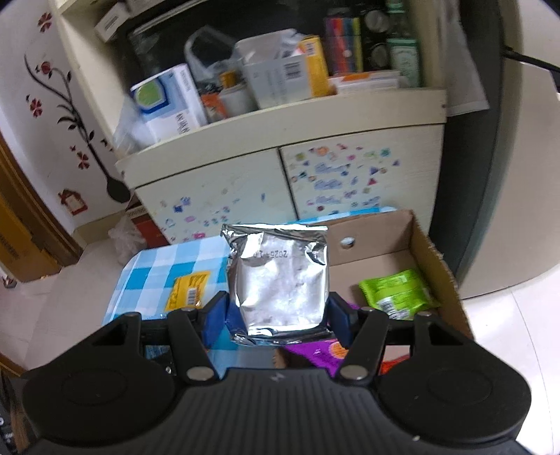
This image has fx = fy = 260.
What is the depth value of the silver foil packet at (x=280, y=276) in cm?
13.0 cm

Depth comparison between the green packet at (x=395, y=292) and pixel (x=371, y=318): which is farther?
The green packet at (x=395, y=292)

How far into the scene is pixel (x=252, y=400), counting from the camera in cm?
4.7 cm

Which object lies further away from the lens, pixel (x=420, y=340) or pixel (x=285, y=198)?
Pixel (x=285, y=198)

